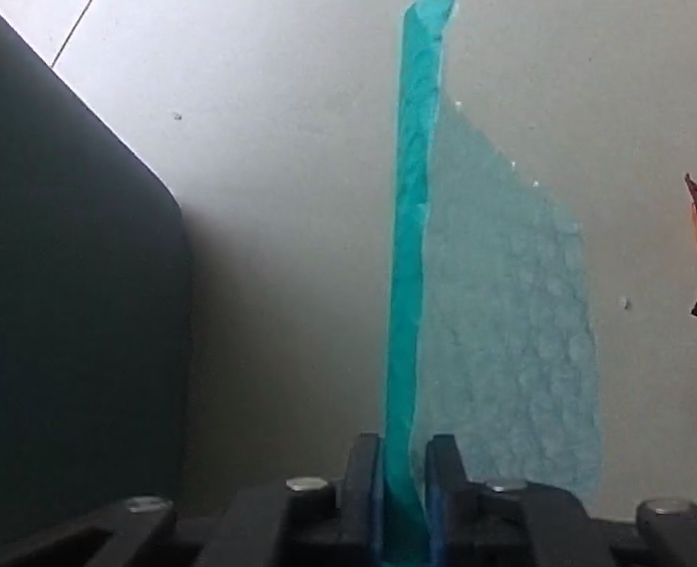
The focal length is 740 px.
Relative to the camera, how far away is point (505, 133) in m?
0.323

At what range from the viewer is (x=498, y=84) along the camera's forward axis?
0.332 meters

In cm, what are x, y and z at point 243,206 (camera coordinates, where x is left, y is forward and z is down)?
(5.0, 34.8, -3.6)

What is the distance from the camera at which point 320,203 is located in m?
0.338

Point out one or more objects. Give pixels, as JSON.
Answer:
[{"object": "pale bubble-textured sheet", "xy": [512, 316]}, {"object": "teal plastic bag", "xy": [414, 235]}]

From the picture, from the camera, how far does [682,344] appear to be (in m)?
0.272

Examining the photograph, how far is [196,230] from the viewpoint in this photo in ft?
1.153

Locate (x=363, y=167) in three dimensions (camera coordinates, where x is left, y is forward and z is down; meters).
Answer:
(-0.007, 0.338, -0.053)

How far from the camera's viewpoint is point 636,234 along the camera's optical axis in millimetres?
291

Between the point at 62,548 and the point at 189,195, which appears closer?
the point at 62,548

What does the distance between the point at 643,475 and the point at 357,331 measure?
0.432 feet

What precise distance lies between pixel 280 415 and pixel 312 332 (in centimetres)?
3.8

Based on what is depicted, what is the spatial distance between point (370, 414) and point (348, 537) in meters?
0.208

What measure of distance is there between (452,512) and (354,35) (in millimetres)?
306

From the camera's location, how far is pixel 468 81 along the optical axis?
337mm

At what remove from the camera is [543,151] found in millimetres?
316

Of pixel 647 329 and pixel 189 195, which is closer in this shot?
pixel 647 329
